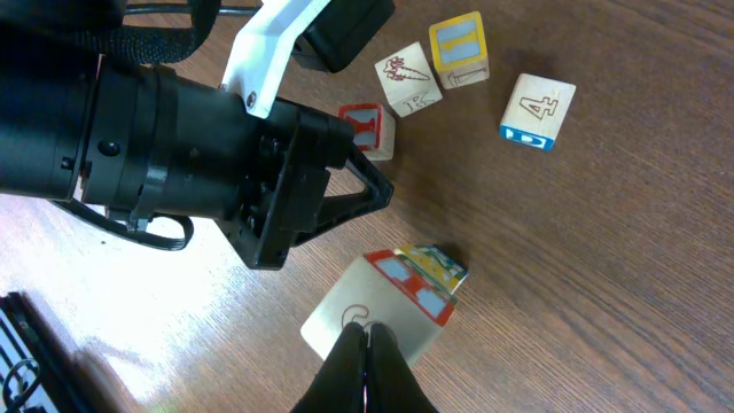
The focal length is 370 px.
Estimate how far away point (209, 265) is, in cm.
30.9
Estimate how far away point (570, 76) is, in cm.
22.3
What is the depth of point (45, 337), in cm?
37.4
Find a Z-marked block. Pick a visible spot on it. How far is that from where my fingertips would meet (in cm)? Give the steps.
Where the fingertips would meet: at (362, 342), depth ≈ 9.5 cm
Z-marked block: at (541, 98), depth ≈ 19.9 cm
Ahead = object depth − fingertip depth = 19.9 − 9.5 = 10.4 cm
Right of the fingertips ≈ 9.6 cm
Down from the fingertips ≈ -9.3 cm
Distance = √(ahead² + right² + down²) = √(10.4² + 9.6² + (-9.3)²) = 16.9 cm
